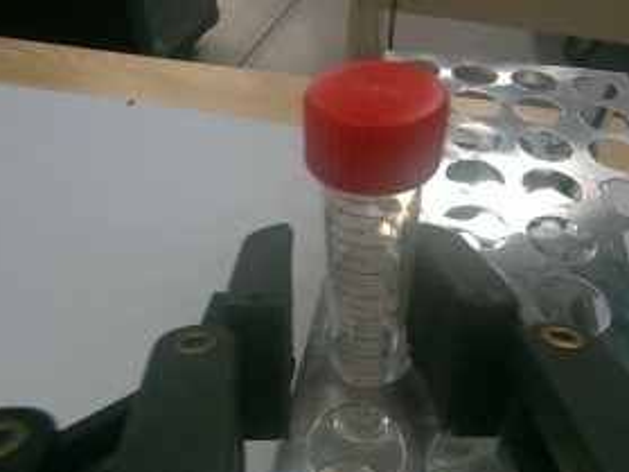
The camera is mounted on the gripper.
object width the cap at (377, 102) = 1.7 centimeters
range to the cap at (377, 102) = 5.8 centimeters
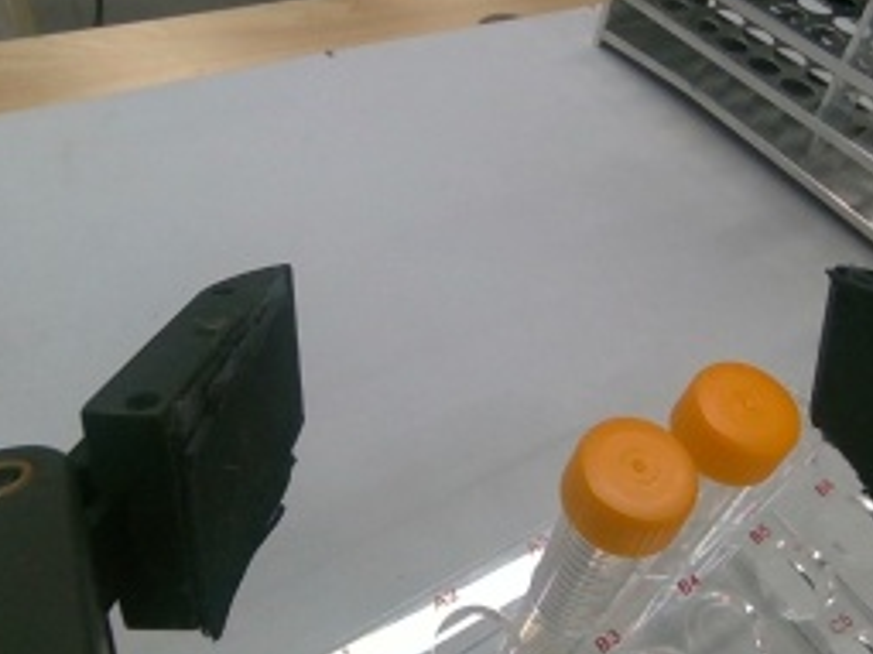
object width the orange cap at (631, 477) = 2.0 centimeters
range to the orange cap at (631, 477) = 12.0 centimeters
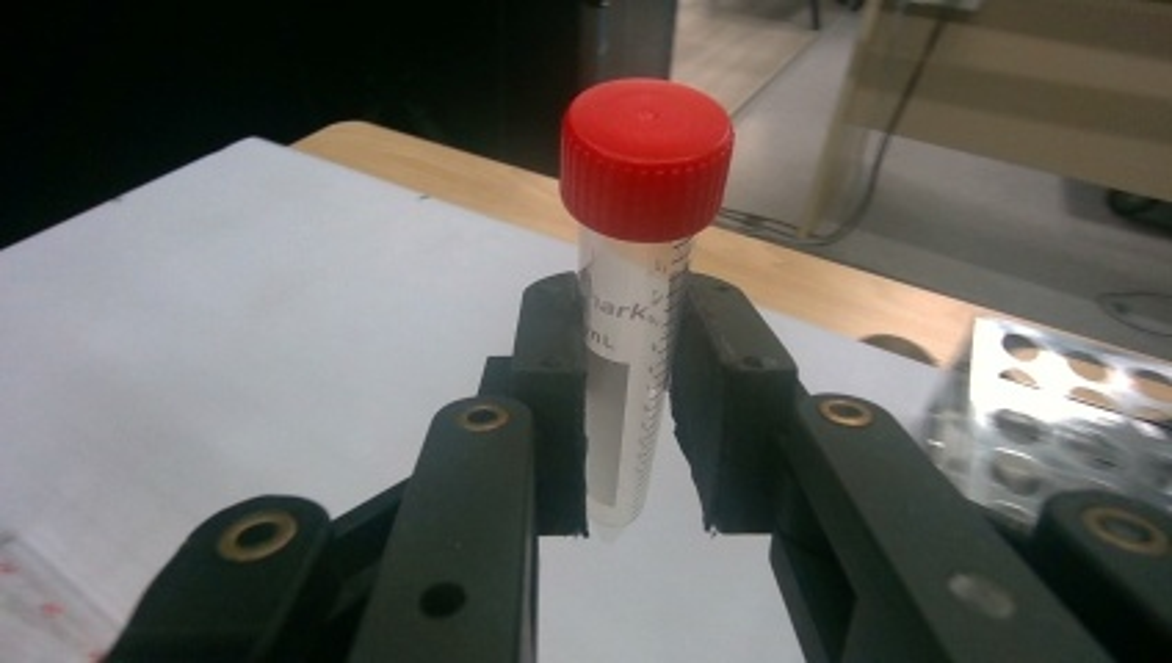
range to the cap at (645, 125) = 6.7 centimeters
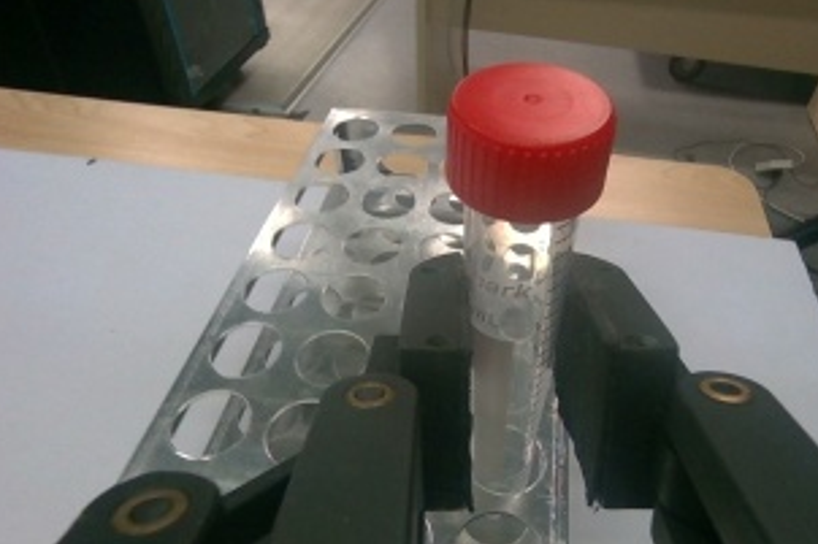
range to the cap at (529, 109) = 6.6 centimeters
